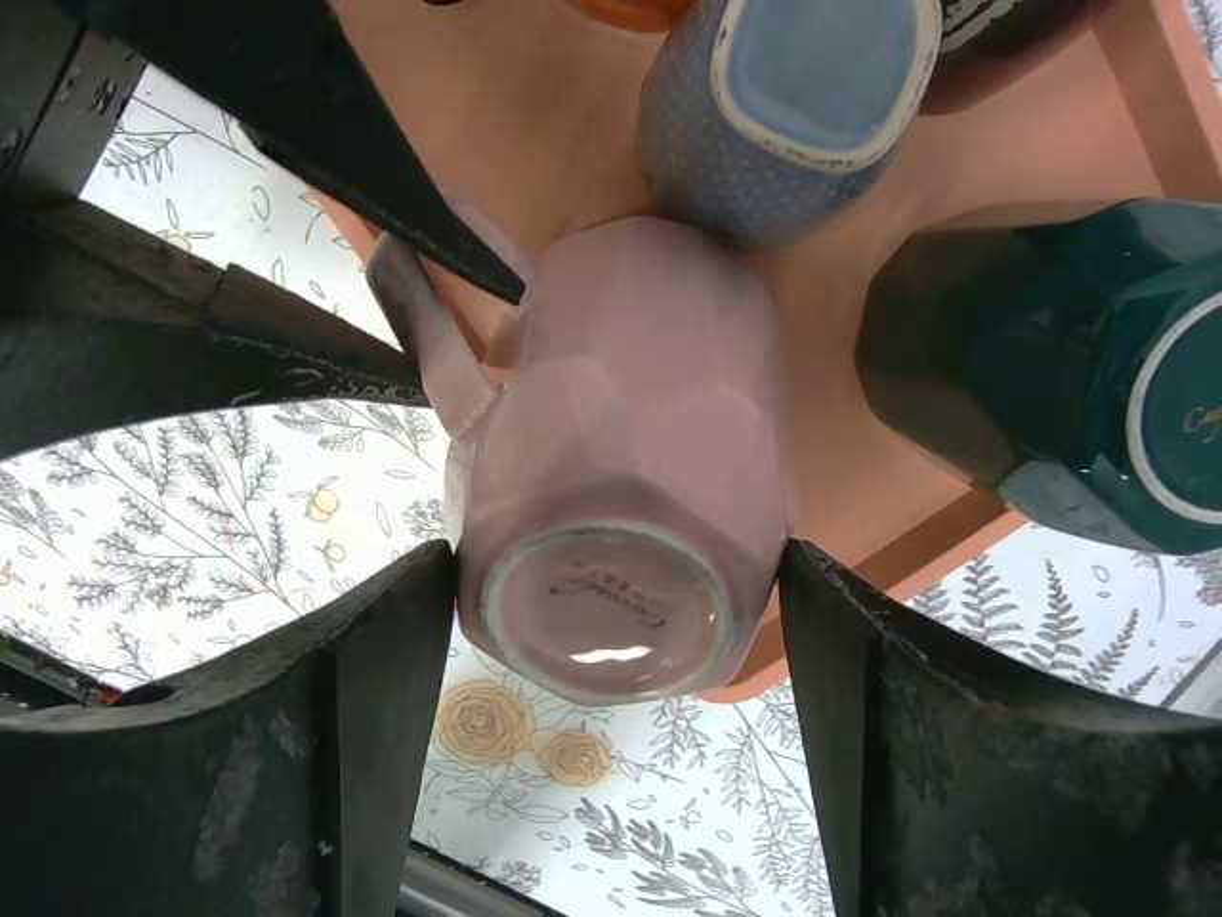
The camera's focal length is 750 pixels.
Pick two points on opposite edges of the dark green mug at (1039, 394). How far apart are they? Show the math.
Physical span: about 6.9 cm
Endpoints: (1039, 226), (1039, 522)
Span in pixels = 522 - 226 = 296 px
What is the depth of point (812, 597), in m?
0.120
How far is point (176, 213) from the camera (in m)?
0.249
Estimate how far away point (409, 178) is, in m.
0.117
